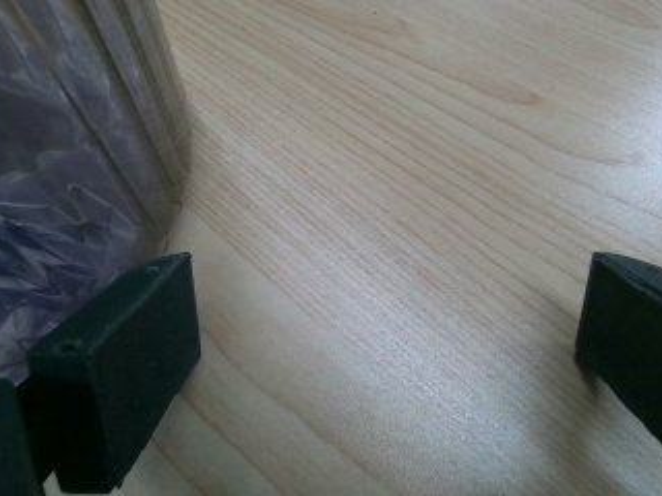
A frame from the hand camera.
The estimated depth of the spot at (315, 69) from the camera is 0.14 metres.
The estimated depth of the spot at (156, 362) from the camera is 0.07 metres.
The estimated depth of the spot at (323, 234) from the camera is 0.11 metres.
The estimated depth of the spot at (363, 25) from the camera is 0.15 metres.
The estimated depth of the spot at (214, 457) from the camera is 0.09 metres.
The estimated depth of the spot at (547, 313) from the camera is 0.10 metres.
